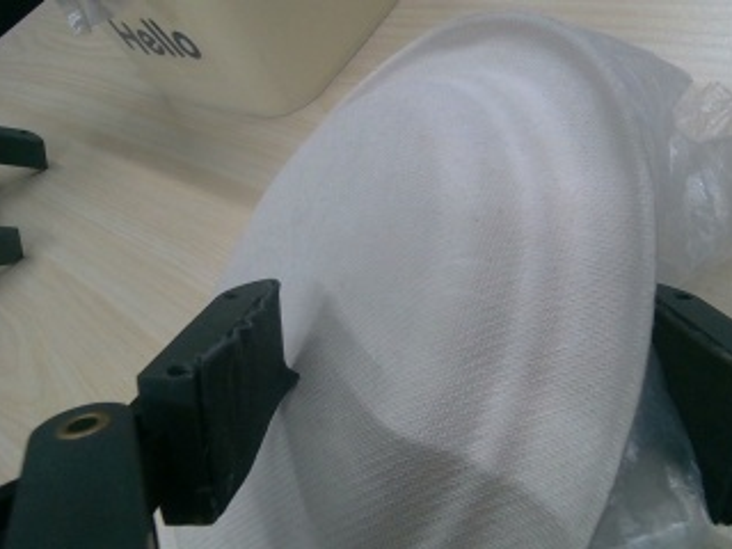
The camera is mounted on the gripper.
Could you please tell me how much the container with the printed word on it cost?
I'm sorry, but the photo doesn't show what the container cost.
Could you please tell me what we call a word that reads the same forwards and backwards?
A palindrome.
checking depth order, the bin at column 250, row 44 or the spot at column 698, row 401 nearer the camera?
Going with the spot at column 698, row 401.
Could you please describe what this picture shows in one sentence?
A dark gripper is around a white, fabric-textured item on a light wood-grain surface, with clear plastic wrapping beside it and a cream container reading "Hello" behind it.
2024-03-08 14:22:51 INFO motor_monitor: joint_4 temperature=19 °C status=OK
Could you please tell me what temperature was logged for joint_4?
The logged temperature for joint_4 was 19 °C.
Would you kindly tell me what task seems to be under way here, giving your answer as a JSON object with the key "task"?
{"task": "gripping a white, fabric-like item on a table"}
